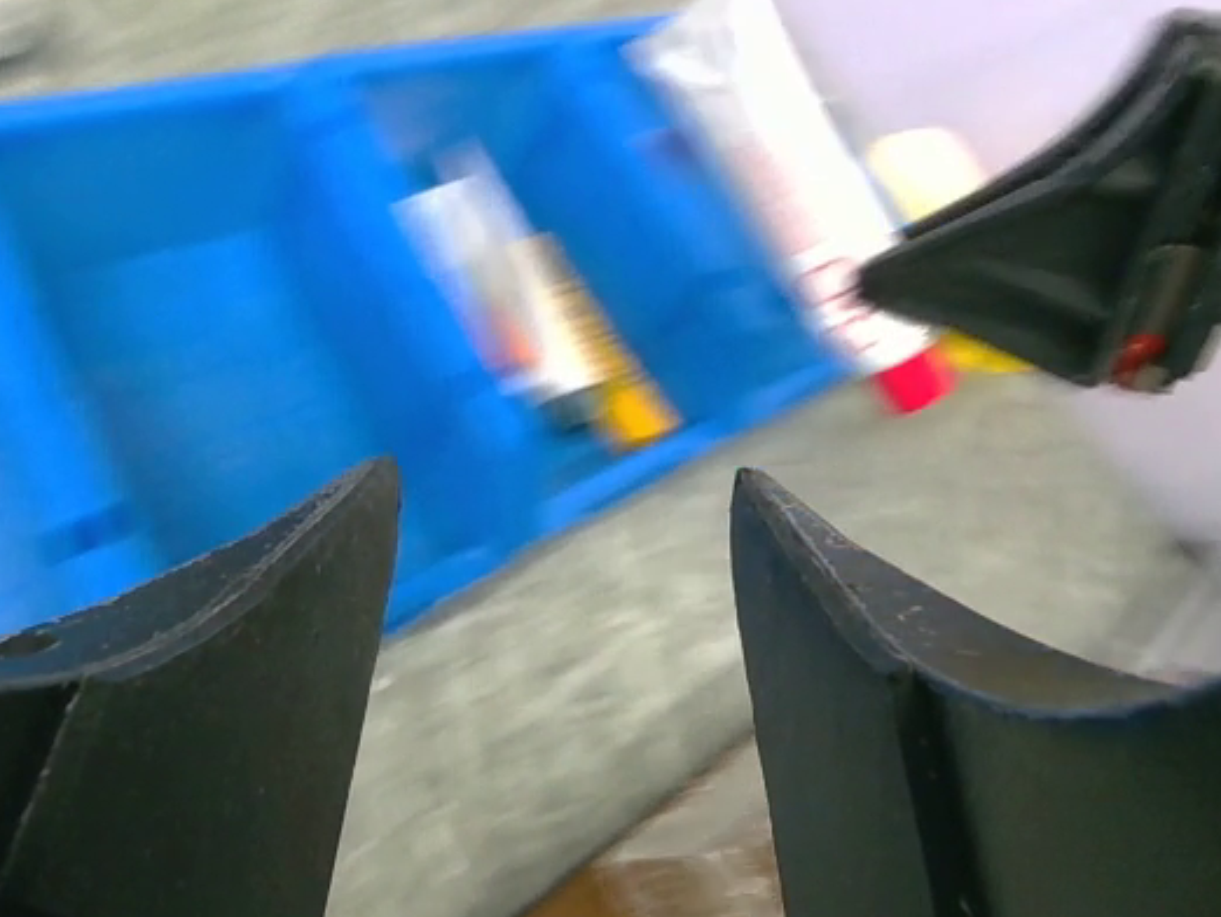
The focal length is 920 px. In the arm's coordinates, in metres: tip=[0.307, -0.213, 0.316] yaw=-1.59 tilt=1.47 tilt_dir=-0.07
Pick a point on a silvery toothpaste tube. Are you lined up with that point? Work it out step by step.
Silvery toothpaste tube: pixel (787, 183)
Where the gripper would land if lowered vertically: (274, 773)
Error right in the picture: about 0.100 m
Error up in the picture: about 0.160 m
Picture right, in the arm's axes = (cos(yaw), sin(yaw)) = (cos(-1.59), sin(-1.59)) = (-0.019, -1.000)
Picture up, in the arm's axes = (-sin(yaw), cos(yaw)) = (1.000, -0.019)
Move = error right * picture right + error up * picture up = 0.100 * (-0.019, -1.000) + 0.160 * (1.000, -0.019) = (0.158, -0.103) m
New position = tip + move = (0.307, -0.213) + (0.158, -0.103) = (0.465, -0.316) m
Distance to move = sqrt(0.158^2 + (-0.103)^2) = 0.189 m
Lined up (within 0.02 m)? 0.189 >= 0.02, so no
